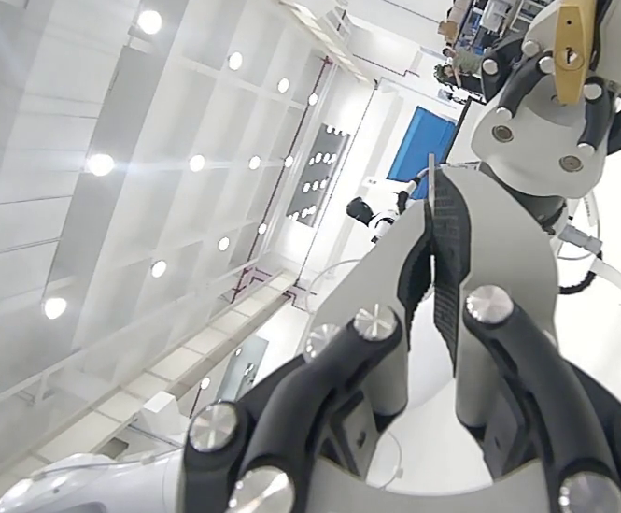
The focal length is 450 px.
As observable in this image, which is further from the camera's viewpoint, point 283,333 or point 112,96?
point 283,333

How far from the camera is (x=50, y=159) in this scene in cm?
351.6

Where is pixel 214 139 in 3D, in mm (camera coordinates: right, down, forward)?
(-1015, -1294, 5047)

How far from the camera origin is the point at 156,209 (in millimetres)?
4800

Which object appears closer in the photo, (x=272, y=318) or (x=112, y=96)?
(x=112, y=96)

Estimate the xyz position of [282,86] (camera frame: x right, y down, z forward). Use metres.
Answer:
(-0.354, -2.212, 5.750)

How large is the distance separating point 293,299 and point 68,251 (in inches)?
133.51

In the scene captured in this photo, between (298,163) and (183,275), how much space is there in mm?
2201

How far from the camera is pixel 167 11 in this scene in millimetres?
3794

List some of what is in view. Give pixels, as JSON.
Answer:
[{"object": "brass lock", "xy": [573, 36]}, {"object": "key", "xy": [430, 174]}]

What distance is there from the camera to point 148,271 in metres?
5.138

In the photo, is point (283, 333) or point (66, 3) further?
point (283, 333)

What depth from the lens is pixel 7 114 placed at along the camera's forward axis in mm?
3063

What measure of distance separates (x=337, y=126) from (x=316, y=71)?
33.17 inches

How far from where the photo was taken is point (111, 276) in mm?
4693

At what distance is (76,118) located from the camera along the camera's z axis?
3511 mm

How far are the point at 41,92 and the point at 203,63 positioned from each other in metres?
1.638

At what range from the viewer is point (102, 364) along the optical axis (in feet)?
16.739
